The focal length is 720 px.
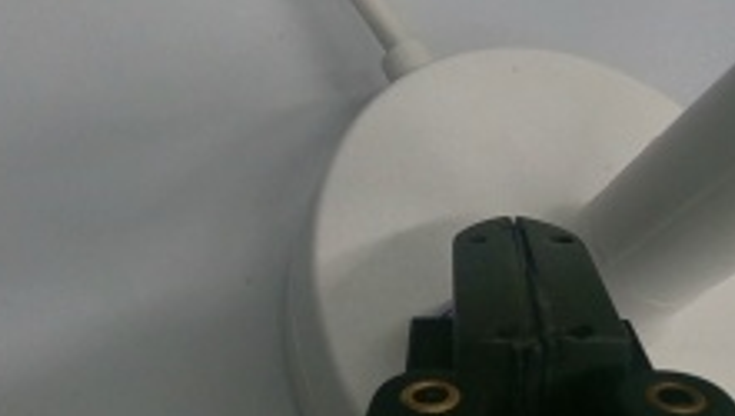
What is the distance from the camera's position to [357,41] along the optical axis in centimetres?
17.2

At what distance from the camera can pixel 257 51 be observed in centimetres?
16.4

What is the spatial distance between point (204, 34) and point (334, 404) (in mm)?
91

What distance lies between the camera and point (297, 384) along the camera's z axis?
126 millimetres

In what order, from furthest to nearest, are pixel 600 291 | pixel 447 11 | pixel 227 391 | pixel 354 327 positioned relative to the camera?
pixel 447 11
pixel 227 391
pixel 354 327
pixel 600 291

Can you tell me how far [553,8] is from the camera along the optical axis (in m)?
0.196

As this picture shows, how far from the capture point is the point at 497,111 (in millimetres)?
133

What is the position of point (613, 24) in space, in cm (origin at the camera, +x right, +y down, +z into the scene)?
(7.0, -5.2, 20.0)

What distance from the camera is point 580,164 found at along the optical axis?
0.431 ft

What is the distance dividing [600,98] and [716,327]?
50 millimetres

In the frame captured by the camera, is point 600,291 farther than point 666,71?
No

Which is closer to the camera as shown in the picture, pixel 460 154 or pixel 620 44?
pixel 460 154

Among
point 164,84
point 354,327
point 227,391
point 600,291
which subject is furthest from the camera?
point 164,84

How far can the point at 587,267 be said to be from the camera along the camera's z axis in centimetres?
8.7

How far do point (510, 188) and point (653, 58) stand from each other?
0.327 ft

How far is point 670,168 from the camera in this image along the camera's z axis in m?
0.082

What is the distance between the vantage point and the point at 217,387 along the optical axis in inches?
5.09

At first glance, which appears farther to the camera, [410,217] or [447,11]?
[447,11]

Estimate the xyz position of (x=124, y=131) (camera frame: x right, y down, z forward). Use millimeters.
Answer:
(-47, -15, 148)

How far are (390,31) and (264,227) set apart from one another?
50 millimetres

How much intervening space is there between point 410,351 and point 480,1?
0.119 meters

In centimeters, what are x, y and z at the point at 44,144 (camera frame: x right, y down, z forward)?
(-6.0, -1.2, 14.2)
